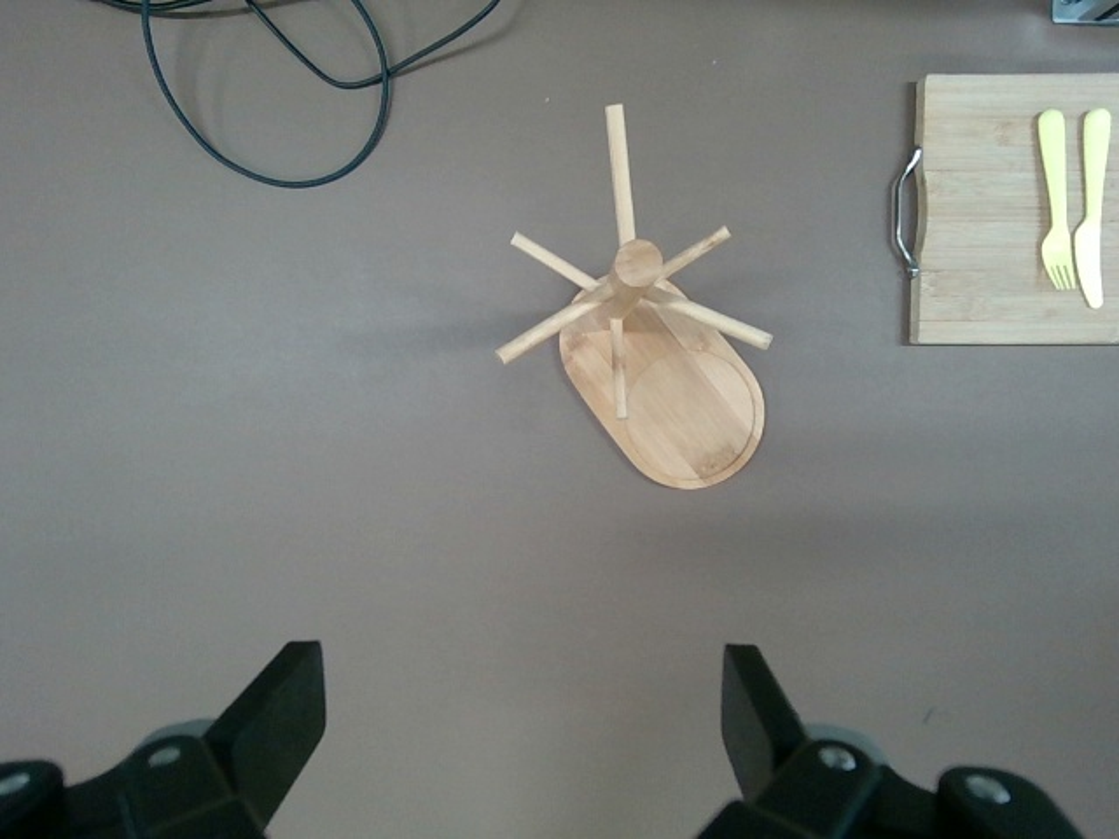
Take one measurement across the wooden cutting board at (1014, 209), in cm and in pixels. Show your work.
Physical size ≈ 23.7 cm
Opposite edges: (1014, 76), (1014, 343)
Size in the image = 343 - 76 = 267 px
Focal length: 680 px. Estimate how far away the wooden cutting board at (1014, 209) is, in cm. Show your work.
Depth = focal length * physical size / size in the image = 680 * 23.7 / 267 = 60.4 cm
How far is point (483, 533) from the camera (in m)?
0.64
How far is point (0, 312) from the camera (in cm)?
63.0
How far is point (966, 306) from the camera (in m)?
0.61
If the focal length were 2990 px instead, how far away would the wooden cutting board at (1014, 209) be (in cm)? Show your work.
Depth = focal length * physical size / size in the image = 2990 * 23.7 / 267 = 265.4 cm
